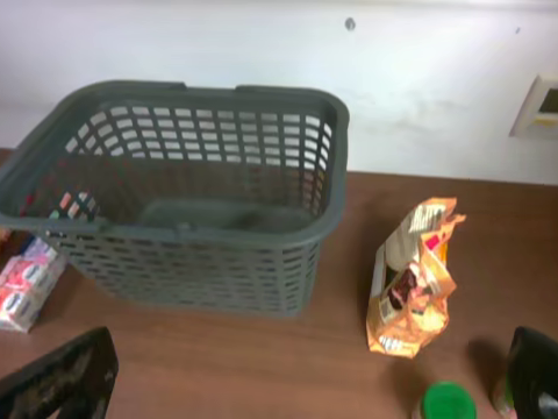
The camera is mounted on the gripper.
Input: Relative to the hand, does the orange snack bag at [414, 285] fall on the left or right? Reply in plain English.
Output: Going by the photo, right.
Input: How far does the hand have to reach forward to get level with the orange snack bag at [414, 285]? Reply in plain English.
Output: 0.343 meters.
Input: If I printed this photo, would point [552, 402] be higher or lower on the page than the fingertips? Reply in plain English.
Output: In the photo, point [552, 402] appears lower than the fingertips.
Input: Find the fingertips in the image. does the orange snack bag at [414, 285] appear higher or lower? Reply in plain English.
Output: In the image, the orange snack bag at [414, 285] appears higher than the fingertips.
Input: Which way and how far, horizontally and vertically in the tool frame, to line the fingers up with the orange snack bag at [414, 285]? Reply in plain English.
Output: Go 0.128 meters right and 0.231 meters down.
